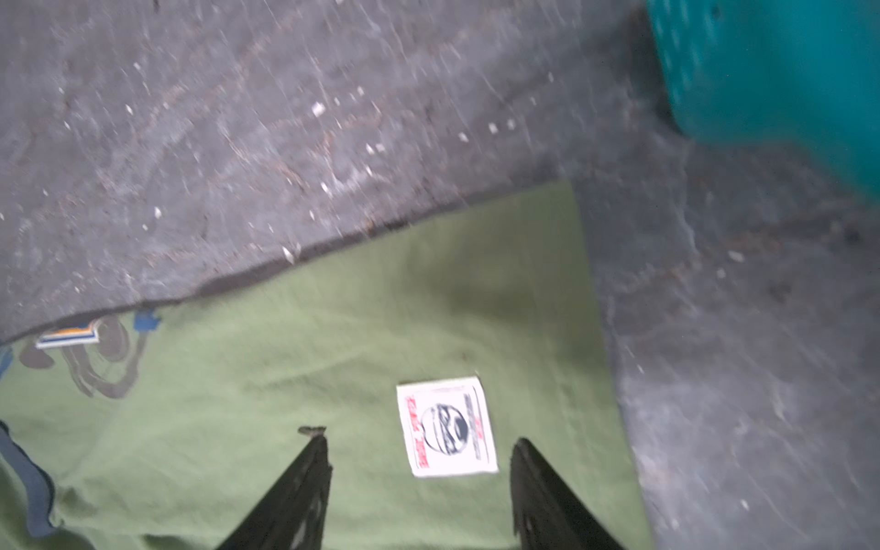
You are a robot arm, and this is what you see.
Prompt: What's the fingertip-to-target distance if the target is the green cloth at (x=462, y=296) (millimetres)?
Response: 66 mm.

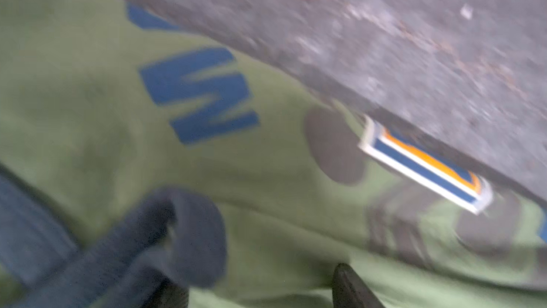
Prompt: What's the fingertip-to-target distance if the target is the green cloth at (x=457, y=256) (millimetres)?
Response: 88 mm.

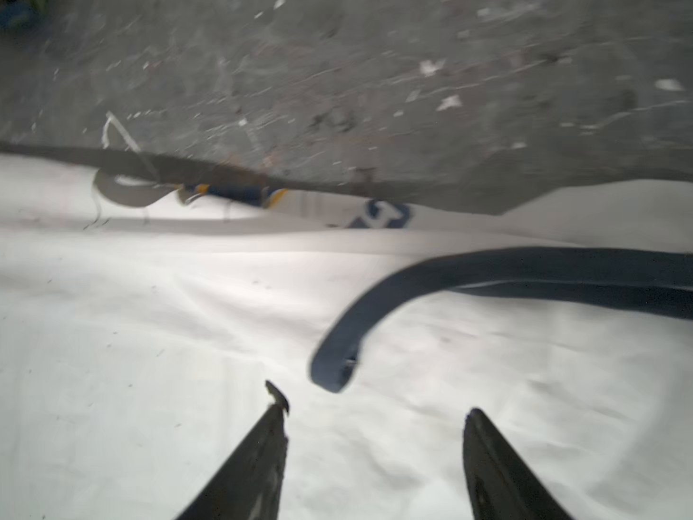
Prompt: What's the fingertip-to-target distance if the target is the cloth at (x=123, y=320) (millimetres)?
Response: 225 mm.

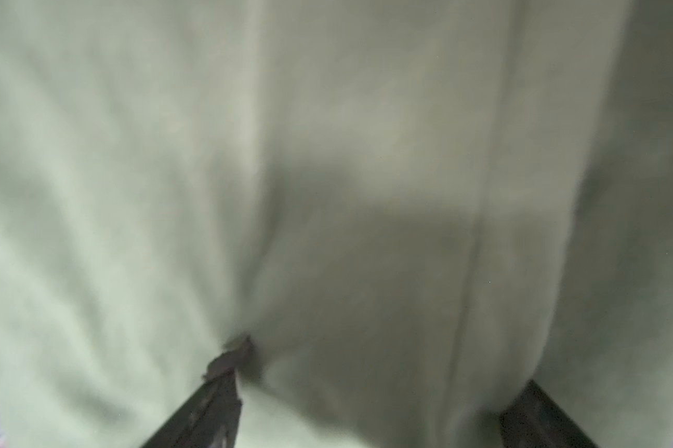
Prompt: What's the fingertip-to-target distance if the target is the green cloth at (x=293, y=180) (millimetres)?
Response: 55 mm.

